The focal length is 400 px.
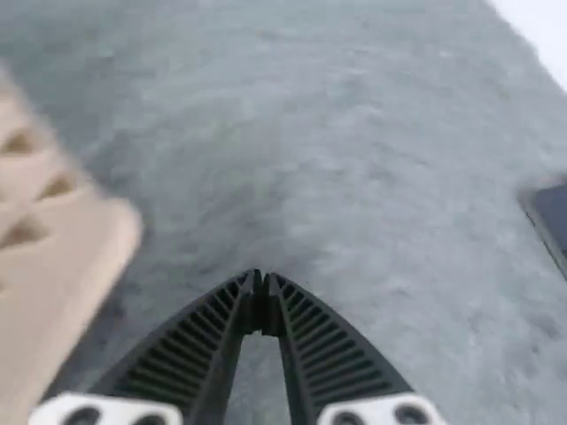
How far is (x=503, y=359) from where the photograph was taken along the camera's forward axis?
0.693 ft

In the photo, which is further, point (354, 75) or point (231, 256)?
point (354, 75)

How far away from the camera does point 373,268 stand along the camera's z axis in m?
0.213

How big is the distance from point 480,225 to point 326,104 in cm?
12.4

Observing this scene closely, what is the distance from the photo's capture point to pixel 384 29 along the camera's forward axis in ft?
1.039

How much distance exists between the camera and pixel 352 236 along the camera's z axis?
0.219 metres

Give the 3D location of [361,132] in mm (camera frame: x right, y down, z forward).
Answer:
(45, -52, 257)

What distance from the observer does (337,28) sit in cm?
29.8

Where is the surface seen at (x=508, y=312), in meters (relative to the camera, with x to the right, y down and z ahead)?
(0.122, 0.057, 0.227)

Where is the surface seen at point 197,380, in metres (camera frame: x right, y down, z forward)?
(-0.020, 0.034, 0.082)

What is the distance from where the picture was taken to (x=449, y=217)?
0.247 meters

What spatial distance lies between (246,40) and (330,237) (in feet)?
0.473

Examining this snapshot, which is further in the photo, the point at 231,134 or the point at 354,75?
the point at 354,75

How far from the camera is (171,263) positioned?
7.18 inches

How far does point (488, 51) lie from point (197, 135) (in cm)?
27.9

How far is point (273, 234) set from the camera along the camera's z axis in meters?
0.205

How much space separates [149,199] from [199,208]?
0.024 m

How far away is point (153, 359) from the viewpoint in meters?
0.085

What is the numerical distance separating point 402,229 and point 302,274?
0.070 m

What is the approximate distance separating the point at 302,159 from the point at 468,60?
19.9 centimetres

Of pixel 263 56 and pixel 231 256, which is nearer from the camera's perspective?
pixel 231 256
